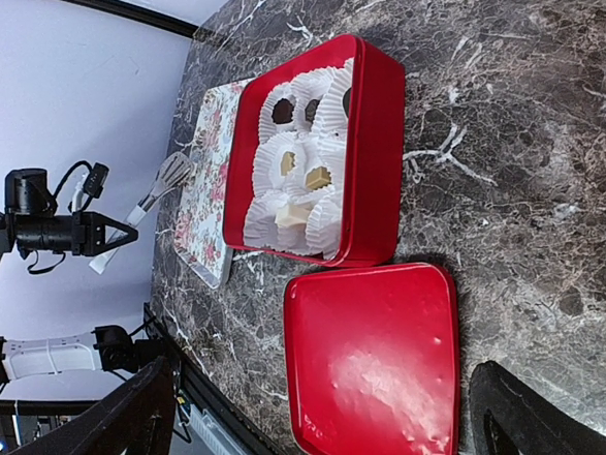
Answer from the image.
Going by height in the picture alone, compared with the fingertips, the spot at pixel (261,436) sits lower.
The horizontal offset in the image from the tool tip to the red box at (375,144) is 3.9 centimeters right.
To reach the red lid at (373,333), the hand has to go right.
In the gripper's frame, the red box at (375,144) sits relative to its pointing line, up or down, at 1.9 centimeters up.
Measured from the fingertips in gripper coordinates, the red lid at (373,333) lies 4.2 centimeters right, 12.4 centimeters down and 14.2 centimeters forward.
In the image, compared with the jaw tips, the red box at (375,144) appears higher.
